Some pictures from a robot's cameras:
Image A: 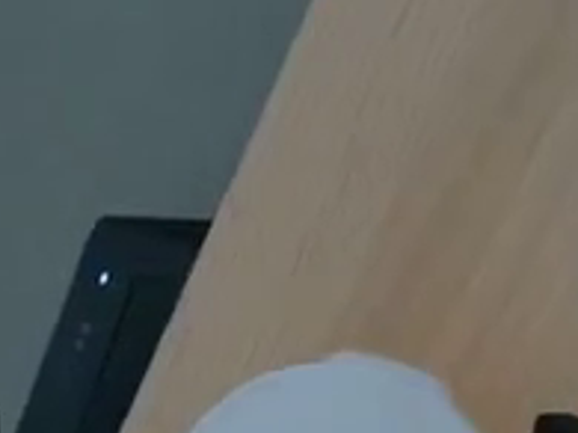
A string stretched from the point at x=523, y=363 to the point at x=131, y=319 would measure 0.56 m.
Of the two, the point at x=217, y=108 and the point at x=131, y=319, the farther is the point at x=217, y=108.
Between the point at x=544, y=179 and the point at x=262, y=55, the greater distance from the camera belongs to the point at x=262, y=55.
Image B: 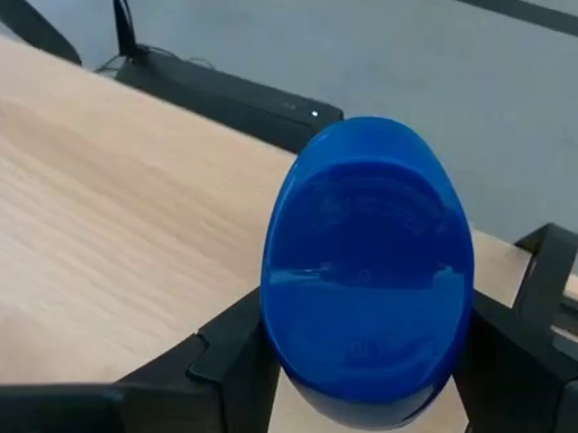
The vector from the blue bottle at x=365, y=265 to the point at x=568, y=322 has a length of 0.27 m.
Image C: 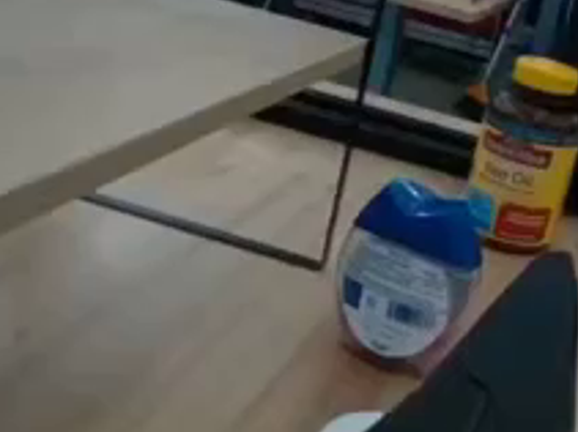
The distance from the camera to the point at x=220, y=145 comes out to 0.73 m.
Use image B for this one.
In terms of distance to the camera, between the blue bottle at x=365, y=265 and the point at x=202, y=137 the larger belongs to the point at x=202, y=137.
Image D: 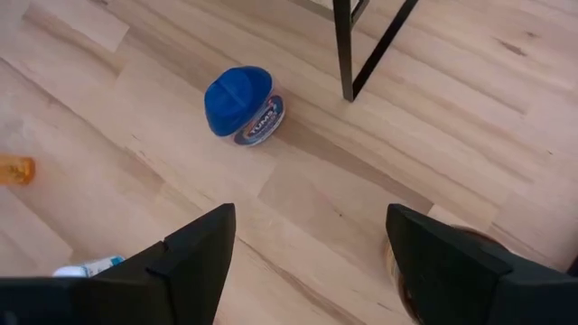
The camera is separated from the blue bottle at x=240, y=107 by 0.24 m.
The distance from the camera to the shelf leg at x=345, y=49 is 0.20 m.
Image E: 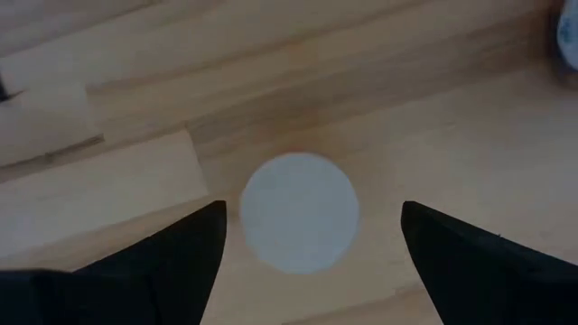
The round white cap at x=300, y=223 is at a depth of 0.11 m.
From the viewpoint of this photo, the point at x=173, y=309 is 0.07 m away.
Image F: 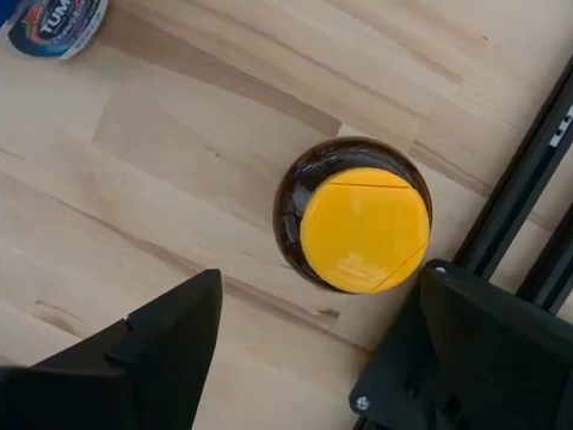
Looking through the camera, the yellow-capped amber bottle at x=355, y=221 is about 0.14 m away.
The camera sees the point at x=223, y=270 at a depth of 0.28 m.
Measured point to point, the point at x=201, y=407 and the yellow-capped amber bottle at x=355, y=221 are 0.24 m apart.
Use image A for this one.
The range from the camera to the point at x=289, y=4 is 1.23 m.
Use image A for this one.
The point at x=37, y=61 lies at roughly 1.29 m from the camera.
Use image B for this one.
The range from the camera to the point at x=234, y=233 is 0.19 m.
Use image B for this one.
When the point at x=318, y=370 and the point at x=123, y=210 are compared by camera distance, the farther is the point at x=123, y=210.
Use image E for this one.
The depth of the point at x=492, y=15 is 0.16 m.
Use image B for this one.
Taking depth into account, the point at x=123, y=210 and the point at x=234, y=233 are 0.06 m apart.
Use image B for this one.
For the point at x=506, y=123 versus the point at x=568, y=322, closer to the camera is the point at x=568, y=322.
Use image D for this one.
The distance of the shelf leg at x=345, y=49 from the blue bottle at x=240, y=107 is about 0.09 m.
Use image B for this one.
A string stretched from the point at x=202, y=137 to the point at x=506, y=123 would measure 1.17 m.
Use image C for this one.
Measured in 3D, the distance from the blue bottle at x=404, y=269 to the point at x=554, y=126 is 0.21 m.
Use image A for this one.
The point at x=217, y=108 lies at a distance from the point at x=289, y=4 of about 0.16 m.
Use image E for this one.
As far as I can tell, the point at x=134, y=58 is 0.17 m from the camera.
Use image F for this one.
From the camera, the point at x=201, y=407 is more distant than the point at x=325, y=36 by 0.04 m.
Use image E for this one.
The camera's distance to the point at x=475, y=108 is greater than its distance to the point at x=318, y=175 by 0.06 m.
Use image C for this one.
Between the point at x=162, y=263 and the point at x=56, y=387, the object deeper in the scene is the point at x=162, y=263.
